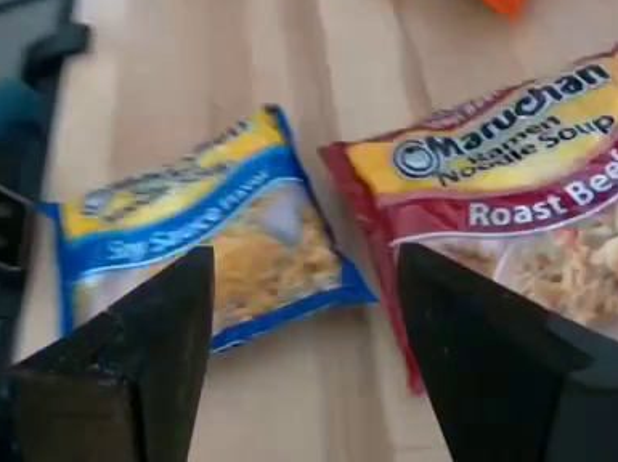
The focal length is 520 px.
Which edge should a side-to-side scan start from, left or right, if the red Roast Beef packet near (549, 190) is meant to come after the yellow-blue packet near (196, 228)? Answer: left
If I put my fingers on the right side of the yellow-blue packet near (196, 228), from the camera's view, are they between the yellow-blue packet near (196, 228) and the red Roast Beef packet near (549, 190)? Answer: yes
